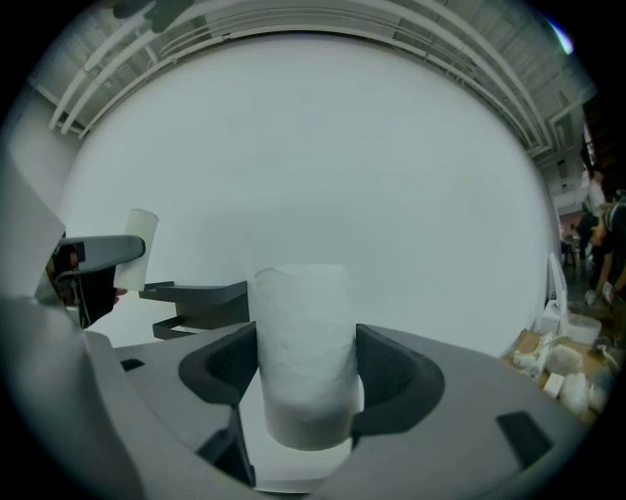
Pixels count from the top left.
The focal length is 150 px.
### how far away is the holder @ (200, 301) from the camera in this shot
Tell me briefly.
I'd estimate 155 mm.

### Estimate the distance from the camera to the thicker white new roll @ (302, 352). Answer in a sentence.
The camera is 71 mm from the thicker white new roll @ (302, 352).

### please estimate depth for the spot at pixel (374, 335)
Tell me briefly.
70 mm, roughly.

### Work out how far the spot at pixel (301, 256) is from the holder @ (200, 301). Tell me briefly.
About 175 mm, straight-line.

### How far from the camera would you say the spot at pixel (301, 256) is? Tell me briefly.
Roughly 267 mm from the viewpoint.

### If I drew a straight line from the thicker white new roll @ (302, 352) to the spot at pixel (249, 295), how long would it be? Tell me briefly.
It comes to 214 mm.

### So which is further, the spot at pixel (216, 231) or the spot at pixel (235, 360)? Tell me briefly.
Farther: the spot at pixel (216, 231)

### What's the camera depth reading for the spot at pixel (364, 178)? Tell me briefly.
Maybe 292 mm.

